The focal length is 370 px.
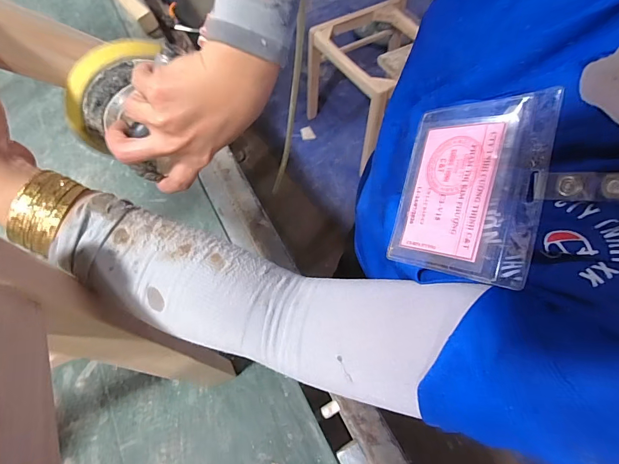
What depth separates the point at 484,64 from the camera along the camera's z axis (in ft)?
0.72

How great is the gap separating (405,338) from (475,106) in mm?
140

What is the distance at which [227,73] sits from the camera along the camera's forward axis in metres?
0.25

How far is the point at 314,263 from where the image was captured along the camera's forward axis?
4.894ft

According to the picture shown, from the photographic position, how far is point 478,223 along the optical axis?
0.659ft

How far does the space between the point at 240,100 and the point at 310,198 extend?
1.33 meters

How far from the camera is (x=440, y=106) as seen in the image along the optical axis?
23.9cm

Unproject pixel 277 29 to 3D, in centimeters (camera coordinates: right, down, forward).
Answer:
(-2.1, -13.3, 24.2)

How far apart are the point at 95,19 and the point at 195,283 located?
113.2cm

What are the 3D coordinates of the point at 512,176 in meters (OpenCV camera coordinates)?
(0.105, -0.029, 0.191)

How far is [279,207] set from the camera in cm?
155.7

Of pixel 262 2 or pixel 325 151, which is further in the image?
pixel 325 151

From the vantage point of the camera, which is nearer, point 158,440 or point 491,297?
point 491,297

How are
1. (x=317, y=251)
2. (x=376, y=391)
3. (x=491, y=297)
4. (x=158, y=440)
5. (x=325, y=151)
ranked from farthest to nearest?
(x=325, y=151)
(x=317, y=251)
(x=158, y=440)
(x=376, y=391)
(x=491, y=297)

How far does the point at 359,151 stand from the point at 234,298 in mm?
1577

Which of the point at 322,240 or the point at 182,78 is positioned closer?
the point at 182,78

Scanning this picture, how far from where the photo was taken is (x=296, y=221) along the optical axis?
1547mm

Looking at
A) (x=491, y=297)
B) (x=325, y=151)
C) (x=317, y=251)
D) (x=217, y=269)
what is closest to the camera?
(x=491, y=297)

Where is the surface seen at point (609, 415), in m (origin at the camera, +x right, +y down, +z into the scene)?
(0.122, 0.075, 0.150)

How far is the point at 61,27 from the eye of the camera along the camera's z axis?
29.4 centimetres

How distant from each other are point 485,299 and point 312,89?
1.72m

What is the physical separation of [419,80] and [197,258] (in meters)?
0.20

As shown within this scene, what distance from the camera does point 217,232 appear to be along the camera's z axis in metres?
0.67
